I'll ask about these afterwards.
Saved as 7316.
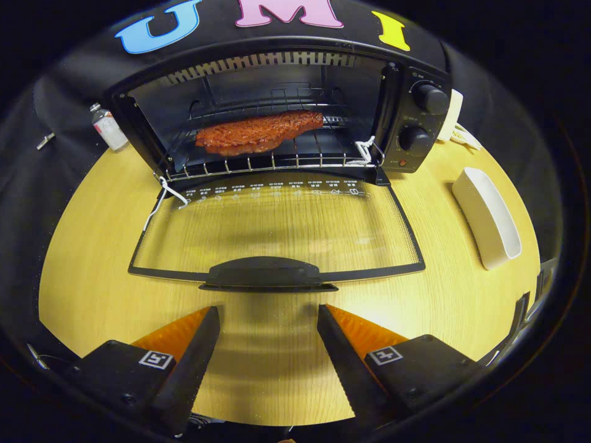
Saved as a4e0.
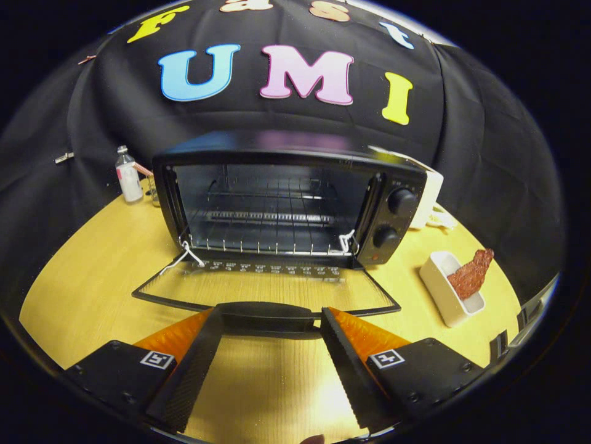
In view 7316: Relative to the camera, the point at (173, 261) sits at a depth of 19.2 centimetres.
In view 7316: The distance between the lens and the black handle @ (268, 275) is 17.6 centimetres.
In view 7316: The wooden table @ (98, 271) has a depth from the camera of 19.2 centimetres.
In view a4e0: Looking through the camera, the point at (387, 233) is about 26.1 centimetres away.
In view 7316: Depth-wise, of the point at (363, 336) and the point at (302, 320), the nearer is the point at (363, 336).
